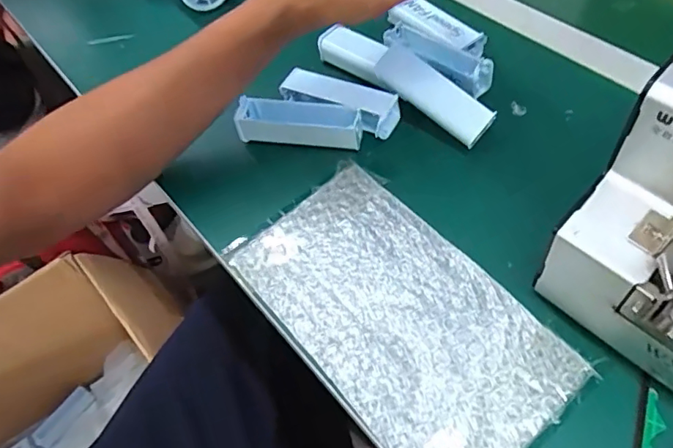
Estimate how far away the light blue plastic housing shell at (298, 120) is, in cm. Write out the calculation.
Edge pixels: (234, 118), (362, 128)
Actual size ≈ 10.8 cm
Apparent size = sqrt((362 - 234)^2 + (128 - 118)^2) = 128 px
Focal length ≈ 510 px
Distance from the camera = focal length * actual size / apparent size = 510 * 10.8 / 128 = 43.0 cm
